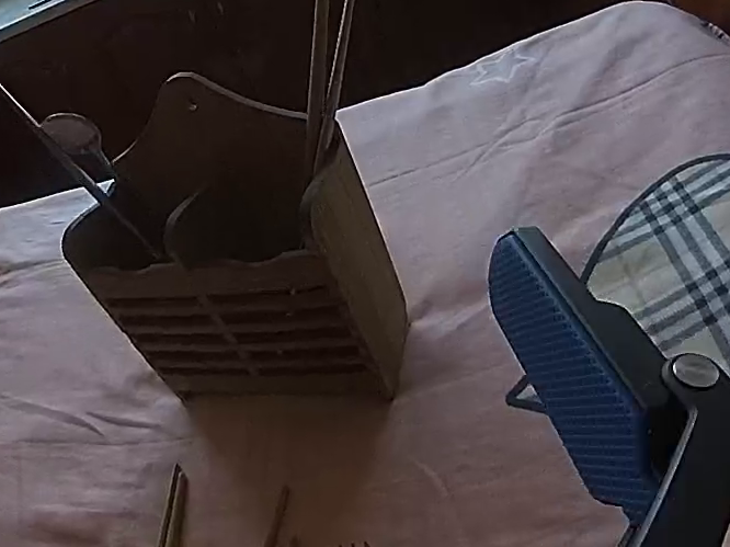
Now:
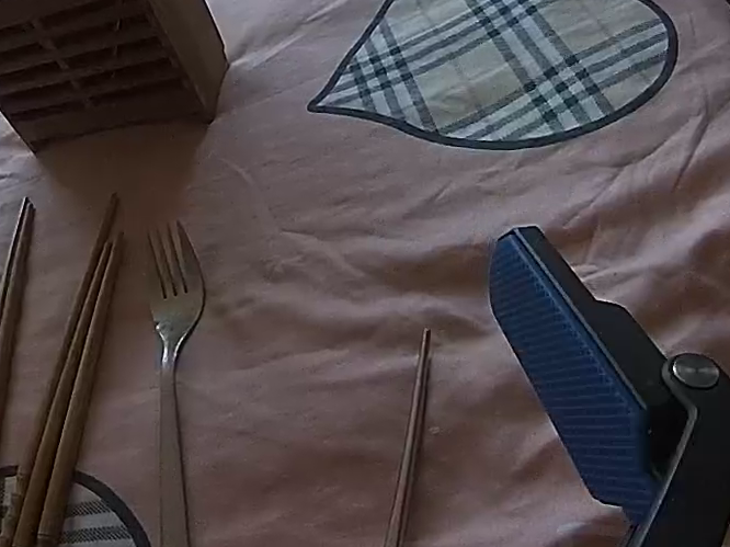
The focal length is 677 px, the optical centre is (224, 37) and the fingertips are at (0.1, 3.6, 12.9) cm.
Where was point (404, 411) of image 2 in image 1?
out of view
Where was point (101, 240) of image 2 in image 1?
[271, 542]
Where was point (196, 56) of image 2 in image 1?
[382, 334]
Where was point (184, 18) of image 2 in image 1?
[372, 295]
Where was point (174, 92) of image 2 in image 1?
[356, 374]
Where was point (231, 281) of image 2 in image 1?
out of view
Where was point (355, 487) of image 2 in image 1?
out of view
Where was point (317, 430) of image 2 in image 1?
out of view
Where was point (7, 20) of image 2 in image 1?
[167, 290]
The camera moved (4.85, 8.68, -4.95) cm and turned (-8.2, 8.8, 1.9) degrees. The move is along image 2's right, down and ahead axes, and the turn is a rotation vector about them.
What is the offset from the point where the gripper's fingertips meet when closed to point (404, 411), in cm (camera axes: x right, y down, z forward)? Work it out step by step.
In image 1: out of view, so can't triangulate
Depth ≈ 19.0 cm
Right of the camera ≈ 5.8 cm
Down from the camera ≈ 12.1 cm
From the fingertips = (right, down, depth) − fingertips = (5.8, 12.1, 19.0) − (0.1, 3.6, 12.9) = (5.7, 8.5, 6.1) cm
Is that point where the fingertips would close? no
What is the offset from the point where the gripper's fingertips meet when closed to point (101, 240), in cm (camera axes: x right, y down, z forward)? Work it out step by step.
In image 1: (271, 542)
Lens distortion: too large to triangulate
Depth ≈ 31.6 cm
Right of the camera ≈ -6.0 cm
Down from the camera ≈ 9.9 cm
From the fingertips = (right, down, depth) − fingertips = (-6.0, 9.9, 31.6) − (0.1, 3.6, 12.9) = (-6.1, 6.3, 18.7) cm
Is that point where the fingertips would close? no
